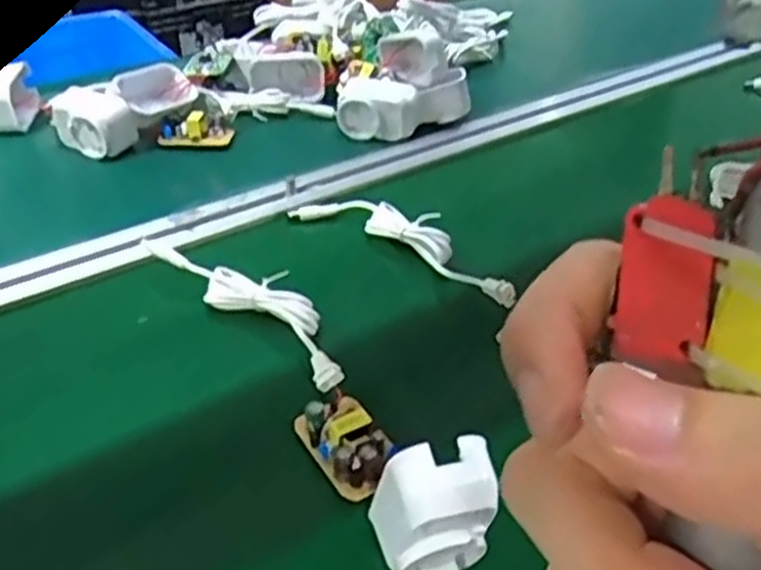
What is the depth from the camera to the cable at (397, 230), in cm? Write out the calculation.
Opposite edges: (296, 208), (516, 300)
Real size across the line of sight ≈ 16.7 cm
Size in pixels = sqrt((516 - 296)^2 + (300 - 208)^2) = 238 px
Focal length ≈ 810 px
Depth = focal length * real size / size in pixels = 810 * 16.7 / 238 = 56.8 cm
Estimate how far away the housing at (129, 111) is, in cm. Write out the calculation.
Opposite edges: (55, 130), (198, 91)
Real size across the line of sight ≈ 13.0 cm
Size in pixels = sqrt((198 - 55)^2 + (130 - 91)^2) = 148 px
Depth = focal length * real size / size in pixels = 810 * 13.0 / 148 = 71.1 cm
